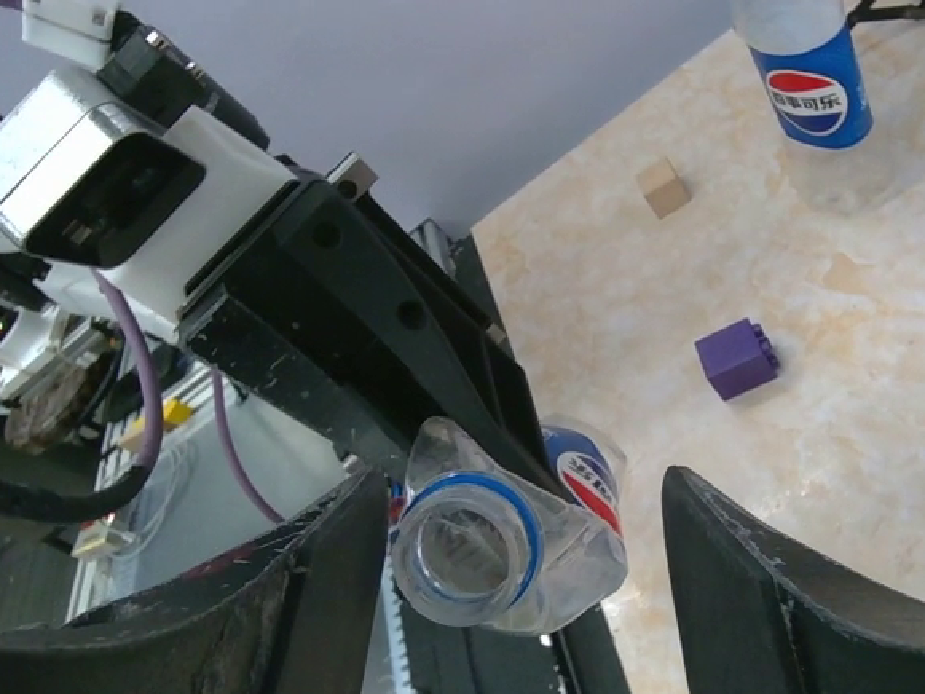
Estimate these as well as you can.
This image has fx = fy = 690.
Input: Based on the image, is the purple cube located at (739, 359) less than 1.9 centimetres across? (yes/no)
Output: no
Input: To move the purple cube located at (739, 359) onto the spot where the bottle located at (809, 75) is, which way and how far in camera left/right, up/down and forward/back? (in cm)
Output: right 2.7, up 15.8, back 4.6
